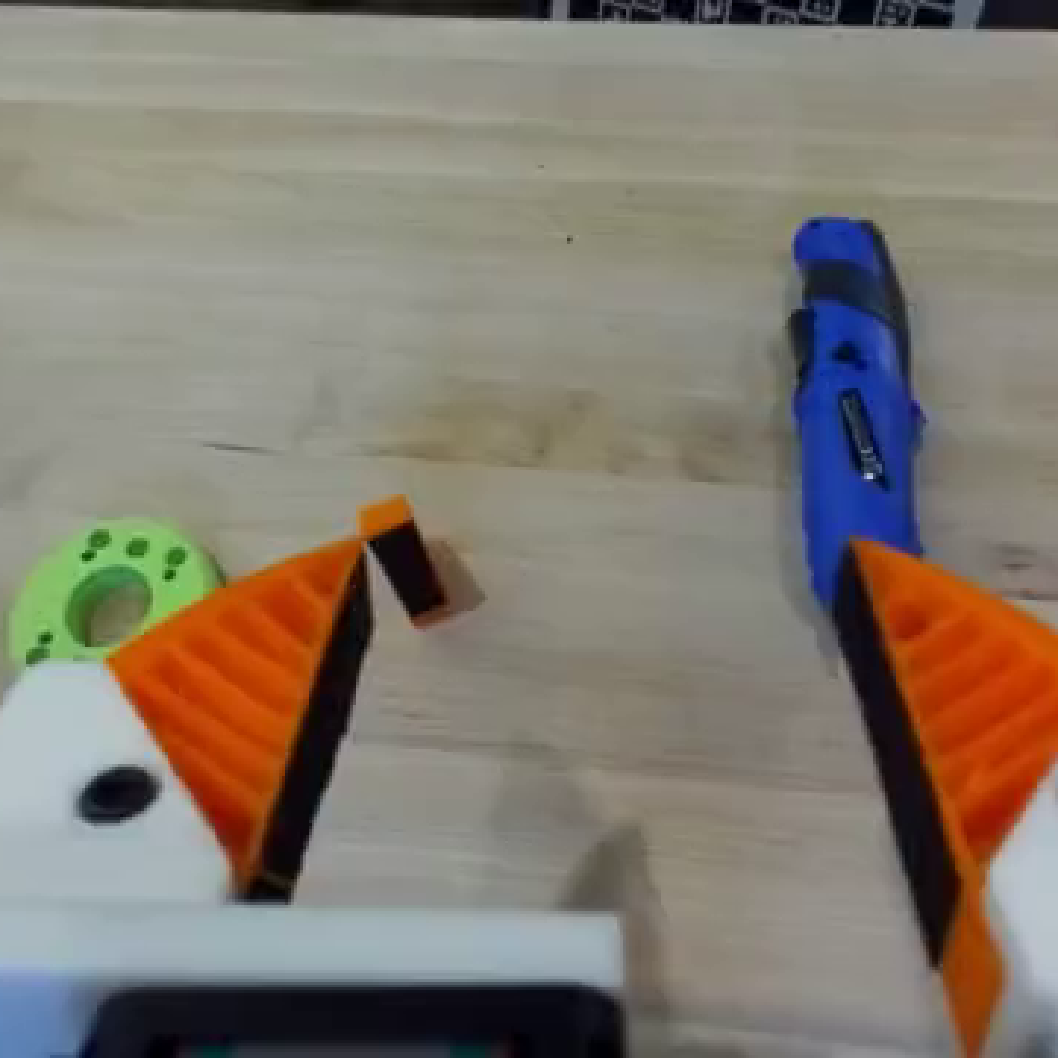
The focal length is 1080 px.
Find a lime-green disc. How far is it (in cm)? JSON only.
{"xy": [133, 553], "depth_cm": 48.6}
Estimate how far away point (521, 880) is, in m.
0.422
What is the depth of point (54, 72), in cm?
66.4
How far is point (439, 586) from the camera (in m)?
0.469
